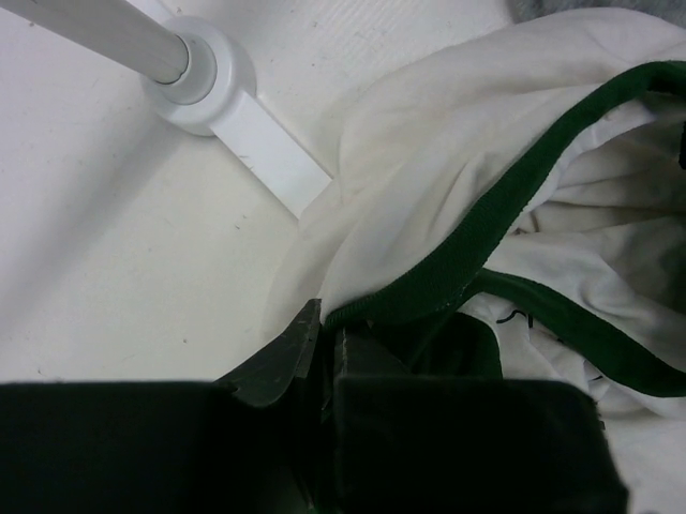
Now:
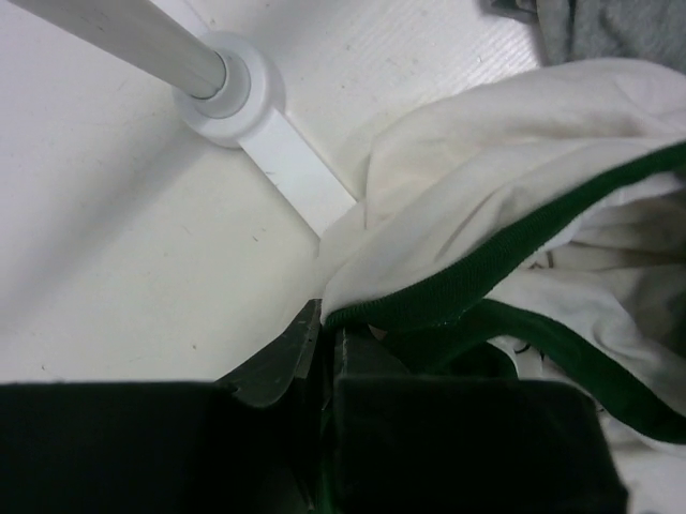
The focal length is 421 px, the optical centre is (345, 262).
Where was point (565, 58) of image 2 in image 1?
[536, 13]
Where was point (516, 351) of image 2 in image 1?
[499, 321]
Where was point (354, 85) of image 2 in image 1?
[323, 62]
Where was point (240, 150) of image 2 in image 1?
[214, 137]
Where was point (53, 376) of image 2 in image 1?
[50, 379]
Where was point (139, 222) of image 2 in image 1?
[122, 218]
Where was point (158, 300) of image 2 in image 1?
[146, 295]
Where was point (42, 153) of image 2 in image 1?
[23, 157]
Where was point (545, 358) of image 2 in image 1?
[533, 323]
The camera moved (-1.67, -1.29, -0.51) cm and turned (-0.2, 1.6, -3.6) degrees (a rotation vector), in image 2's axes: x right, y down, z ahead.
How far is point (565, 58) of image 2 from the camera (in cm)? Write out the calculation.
In image 1: (536, 13)
Lens distortion: small
Without the rotation = (536, 13) rotated by (0.2, -1.6, 3.6) degrees = (537, 26)
Shift in y = 26 - 58 = -32 px
Pixels from centre = 26 - 262 = -236 px
Depth = (focal length * move down - pixels from centre * move ahead) / shift = (421 * (-1.29) - (-236) * (-0.51)) / (-32) = (-543.09 - 120.36) / (-32) = -663.45 / (-32) = 20.7 cm
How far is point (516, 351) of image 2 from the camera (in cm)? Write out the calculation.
In image 1: (499, 321)
Lens distortion: small
Without the rotation = (499, 321) rotated by (0.2, -1.6, 3.6) degrees = (482, 328)
Shift in x = 482 - 516 = -34 px
Pixels from centre = 482 - 345 = 137 px
Depth = (focal length * move right - pixels from centre * move ahead) / shift = (421 * (-1.67) - 137 * (-0.51)) / (-34) = (-703.07 - (-69.87)) / (-34) = -633.2 / (-34) = 18.6 cm
